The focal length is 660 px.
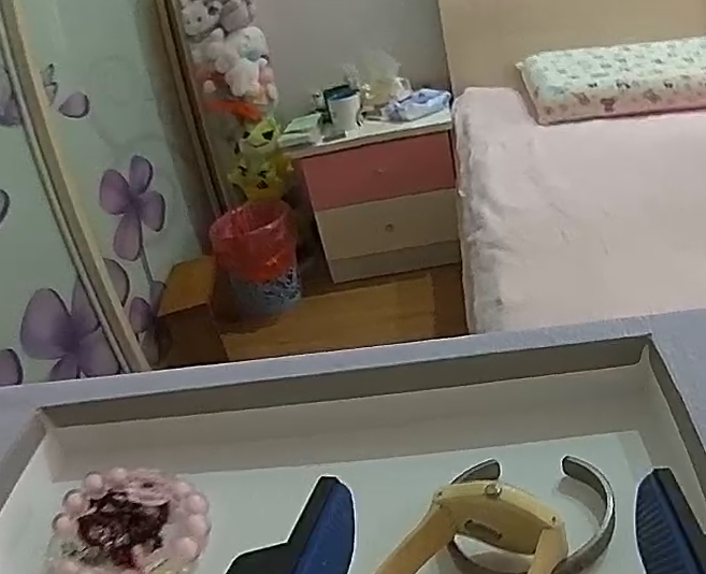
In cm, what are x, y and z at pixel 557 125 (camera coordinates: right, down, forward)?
(50.5, -41.6, 159.4)

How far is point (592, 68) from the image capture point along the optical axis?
1678 mm

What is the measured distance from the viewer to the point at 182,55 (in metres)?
2.134

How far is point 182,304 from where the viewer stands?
1761 mm

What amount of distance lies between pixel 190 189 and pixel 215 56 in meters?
0.458

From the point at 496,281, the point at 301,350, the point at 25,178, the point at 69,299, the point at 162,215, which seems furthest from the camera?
the point at 162,215

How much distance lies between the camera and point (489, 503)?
207 millimetres

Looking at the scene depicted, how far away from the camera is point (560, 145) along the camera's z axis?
4.826 ft

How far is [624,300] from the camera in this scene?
900 mm

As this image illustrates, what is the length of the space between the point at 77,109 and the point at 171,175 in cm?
51.7

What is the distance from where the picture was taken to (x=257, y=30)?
1.953 m

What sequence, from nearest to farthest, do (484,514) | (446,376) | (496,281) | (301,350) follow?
1. (484,514)
2. (446,376)
3. (496,281)
4. (301,350)

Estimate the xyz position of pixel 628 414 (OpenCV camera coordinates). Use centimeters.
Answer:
(12.0, 5.6, 27.2)

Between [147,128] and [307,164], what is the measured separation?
0.514 metres

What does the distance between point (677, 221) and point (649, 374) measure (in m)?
0.912

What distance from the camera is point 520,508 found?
201 mm

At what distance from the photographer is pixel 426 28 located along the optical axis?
79.75 inches

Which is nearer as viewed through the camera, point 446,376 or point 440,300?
point 446,376

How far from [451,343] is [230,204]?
206.8cm

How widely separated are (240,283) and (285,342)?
0.791 ft

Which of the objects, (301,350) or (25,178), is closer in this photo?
(25,178)

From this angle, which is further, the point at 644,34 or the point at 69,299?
the point at 644,34

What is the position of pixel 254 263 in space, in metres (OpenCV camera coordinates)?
(-0.291, -0.068, 1.935)
